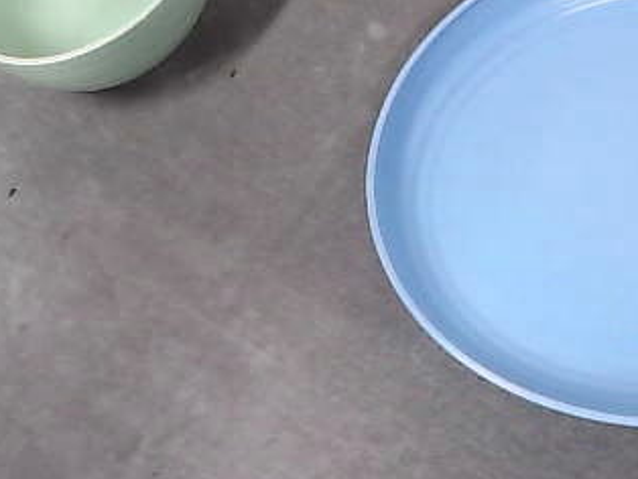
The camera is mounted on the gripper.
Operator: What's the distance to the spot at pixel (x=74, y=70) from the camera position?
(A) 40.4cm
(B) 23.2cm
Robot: A
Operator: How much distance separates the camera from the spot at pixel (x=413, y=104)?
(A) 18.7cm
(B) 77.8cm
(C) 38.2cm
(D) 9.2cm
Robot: C
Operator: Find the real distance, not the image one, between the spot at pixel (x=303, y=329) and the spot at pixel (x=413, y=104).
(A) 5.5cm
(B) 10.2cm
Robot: B
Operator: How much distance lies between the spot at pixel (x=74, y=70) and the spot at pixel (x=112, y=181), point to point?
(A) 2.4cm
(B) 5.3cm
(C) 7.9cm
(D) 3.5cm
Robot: B
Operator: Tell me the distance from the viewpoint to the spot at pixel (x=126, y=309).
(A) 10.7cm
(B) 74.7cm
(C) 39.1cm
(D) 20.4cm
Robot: C
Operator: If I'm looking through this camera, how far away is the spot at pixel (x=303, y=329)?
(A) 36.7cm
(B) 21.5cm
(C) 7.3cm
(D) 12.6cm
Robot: A
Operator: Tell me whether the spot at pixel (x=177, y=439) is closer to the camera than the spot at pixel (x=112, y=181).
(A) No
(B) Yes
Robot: B
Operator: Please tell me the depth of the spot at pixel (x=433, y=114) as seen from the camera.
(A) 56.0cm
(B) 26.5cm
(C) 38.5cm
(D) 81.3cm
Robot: C
